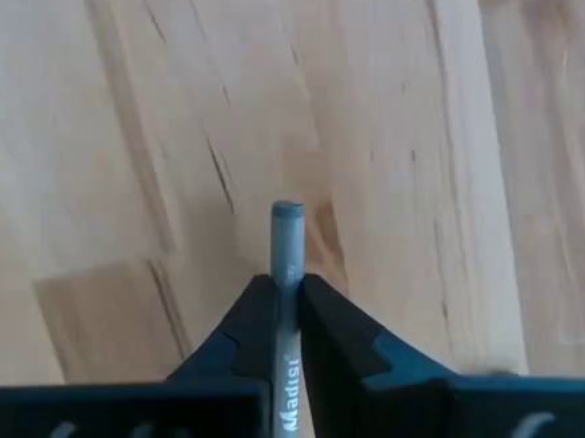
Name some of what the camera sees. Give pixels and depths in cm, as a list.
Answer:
- slim grey stick (287, 233): 10.3 cm

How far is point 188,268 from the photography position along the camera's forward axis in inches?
4.59

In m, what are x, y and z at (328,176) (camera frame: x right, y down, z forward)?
(0.009, -0.011, 0.114)

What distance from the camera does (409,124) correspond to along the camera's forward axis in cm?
11.2

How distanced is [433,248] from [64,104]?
0.104 meters

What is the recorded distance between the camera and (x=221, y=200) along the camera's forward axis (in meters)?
0.113

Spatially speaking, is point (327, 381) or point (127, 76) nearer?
point (327, 381)

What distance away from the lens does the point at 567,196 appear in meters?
0.118

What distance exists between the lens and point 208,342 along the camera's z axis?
0.225 ft

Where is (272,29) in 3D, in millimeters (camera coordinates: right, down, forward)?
(-5, -46, 106)

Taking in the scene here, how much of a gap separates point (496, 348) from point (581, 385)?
0.095 metres

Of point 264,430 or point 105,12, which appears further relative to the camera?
point 105,12

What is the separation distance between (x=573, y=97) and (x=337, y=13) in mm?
62

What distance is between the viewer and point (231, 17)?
0.344 ft

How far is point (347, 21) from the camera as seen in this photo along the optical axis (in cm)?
10.7

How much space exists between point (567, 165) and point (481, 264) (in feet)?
0.106

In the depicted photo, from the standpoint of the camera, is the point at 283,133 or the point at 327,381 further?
the point at 283,133

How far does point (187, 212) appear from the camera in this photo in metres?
0.114
